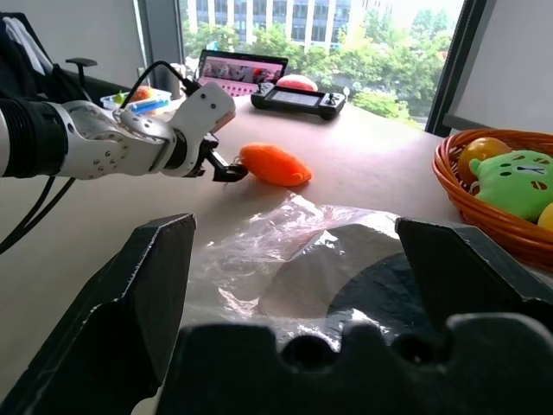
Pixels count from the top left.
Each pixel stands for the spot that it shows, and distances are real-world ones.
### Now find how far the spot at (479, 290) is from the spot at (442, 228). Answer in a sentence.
The distance of the spot at (442, 228) from the spot at (479, 290) is about 1.7 centimeters.

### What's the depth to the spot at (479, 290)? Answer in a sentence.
Along the camera's viewing axis, the spot at (479, 290) is 6.6 centimeters out.

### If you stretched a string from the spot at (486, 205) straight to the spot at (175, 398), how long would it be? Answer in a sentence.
The real-world distance between the spot at (486, 205) and the spot at (175, 398) is approximately 35.7 centimeters.

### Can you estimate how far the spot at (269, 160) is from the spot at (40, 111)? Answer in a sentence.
The 3D distance between the spot at (40, 111) and the spot at (269, 160) comes to 26.8 centimeters.

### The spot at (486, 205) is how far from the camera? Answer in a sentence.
The distance between the lens and the spot at (486, 205) is 32.4 centimeters.

